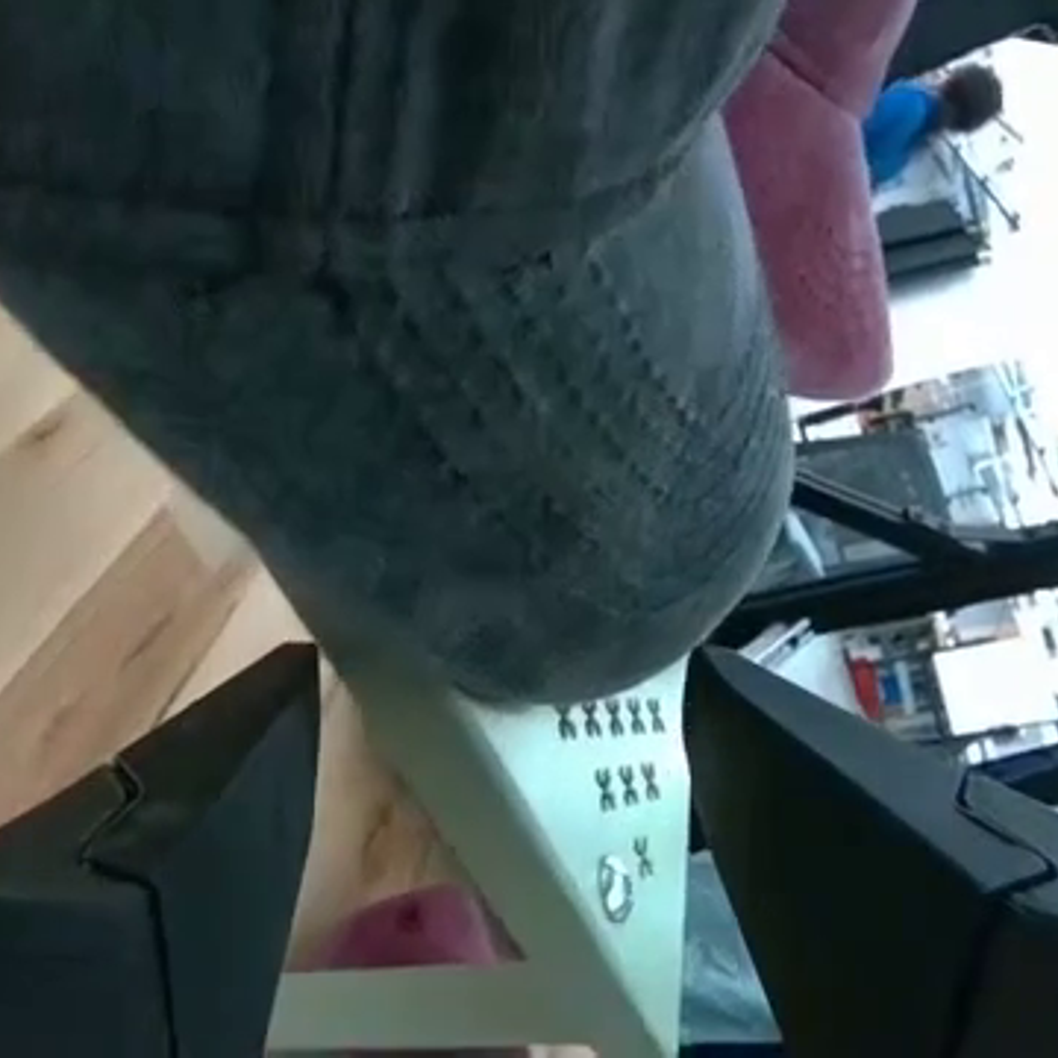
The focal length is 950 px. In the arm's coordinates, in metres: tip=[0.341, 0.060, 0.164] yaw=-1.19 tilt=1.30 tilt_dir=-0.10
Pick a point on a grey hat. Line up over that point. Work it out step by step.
Grey hat: pixel (354, 221)
Going straight down, the gripper lands at: (467, 712)
Offset right in the image ≈ -0.058 m
Offset up in the image ≈ 0.005 m
Image right, in the arm's axes = (cos(yaw), sin(yaw)) = (cos(-1.19), sin(-1.19)) = (0.372, -0.928)
Image up, in the arm's axes = (-sin(yaw), cos(yaw)) = (0.928, 0.372)
Move = offset right × image right + offset up × image up = -0.058 × (0.372, -0.928) + 0.005 × (0.928, 0.372) = (-0.017, 0.056) m
Goal = tip + move = (0.341, 0.060) + (-0.017, 0.056) = (0.324, 0.116) m
Length of the move = √((-0.017)² + 0.056²) = 0.059 m
Lined up to begin with (within 0.02 m)? 0.059 ≥ 0.02, so no
